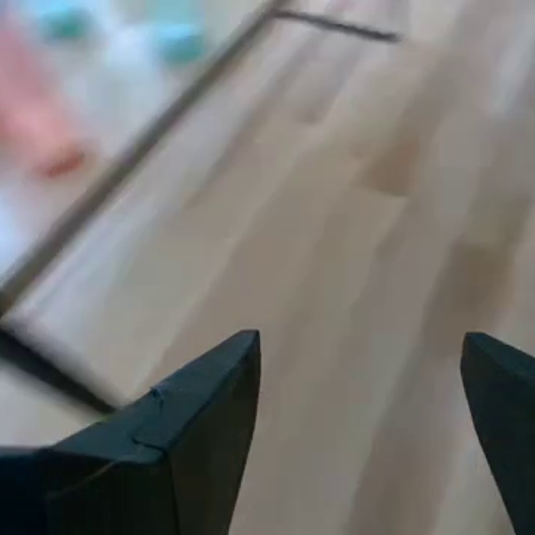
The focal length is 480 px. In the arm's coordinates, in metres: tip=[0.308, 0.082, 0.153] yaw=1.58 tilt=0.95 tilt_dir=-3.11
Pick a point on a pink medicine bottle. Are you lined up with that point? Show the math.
Pink medicine bottle: at (12, 91)
Spot straight below the gripper: (357, 489)
Offset right in the image ~ -0.140 m
Offset up in the image ~ 0.124 m
Image right, in the arm's axes = (cos(yaw), sin(yaw)) = (cos(1.58), sin(1.58)) = (-0.009, 1.000)
Image up, in the arm's axes = (-sin(yaw), cos(yaw)) = (-1.000, -0.009)
Move = offset right * image right + offset up * image up = -0.140 * (-0.009, 1.000) + 0.124 * (-1.000, -0.009) = (-0.123, -0.141) m
New position = tip + move = (0.308, 0.082) + (-0.123, -0.141) = (0.185, -0.059) m
Length of the move = sqrt((-0.123)**2 + (-0.141)**2) = 0.187 m
Lined up (within 0.02 m)? 0.187 >= 0.02, so no
